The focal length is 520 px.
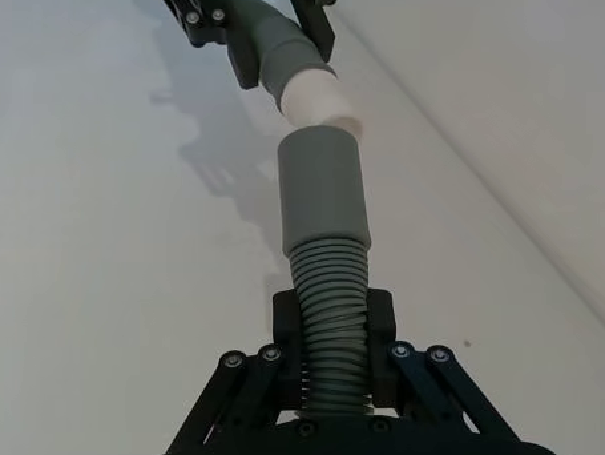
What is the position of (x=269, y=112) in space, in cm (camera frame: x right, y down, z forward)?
(-3.0, -10.3, 47.1)

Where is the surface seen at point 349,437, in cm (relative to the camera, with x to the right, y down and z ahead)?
(1.0, 4.6, 11.3)

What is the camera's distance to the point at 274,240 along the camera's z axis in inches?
14.45

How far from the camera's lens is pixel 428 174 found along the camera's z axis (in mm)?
477

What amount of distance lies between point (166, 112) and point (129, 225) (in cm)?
13.2

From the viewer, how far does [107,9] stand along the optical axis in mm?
526

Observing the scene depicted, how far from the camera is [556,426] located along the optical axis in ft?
0.99

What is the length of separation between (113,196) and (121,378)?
13.7 cm

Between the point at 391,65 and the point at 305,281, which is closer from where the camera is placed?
the point at 305,281

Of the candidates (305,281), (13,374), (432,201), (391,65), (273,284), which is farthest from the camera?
(391,65)

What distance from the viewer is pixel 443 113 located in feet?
1.82

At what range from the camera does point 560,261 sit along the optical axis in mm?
430

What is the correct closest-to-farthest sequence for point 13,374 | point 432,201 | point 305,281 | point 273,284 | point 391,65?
point 305,281
point 13,374
point 273,284
point 432,201
point 391,65

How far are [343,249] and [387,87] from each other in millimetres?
450

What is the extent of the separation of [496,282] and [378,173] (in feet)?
0.45

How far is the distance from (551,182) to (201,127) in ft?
0.98

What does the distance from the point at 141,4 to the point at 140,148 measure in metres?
0.24

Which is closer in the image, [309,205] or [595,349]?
[309,205]

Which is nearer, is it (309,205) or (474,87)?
(309,205)

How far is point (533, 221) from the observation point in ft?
1.50

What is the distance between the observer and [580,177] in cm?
41.6

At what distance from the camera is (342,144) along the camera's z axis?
0.18 m

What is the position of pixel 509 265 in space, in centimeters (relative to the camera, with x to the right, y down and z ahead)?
(16.5, 3.0, 41.0)
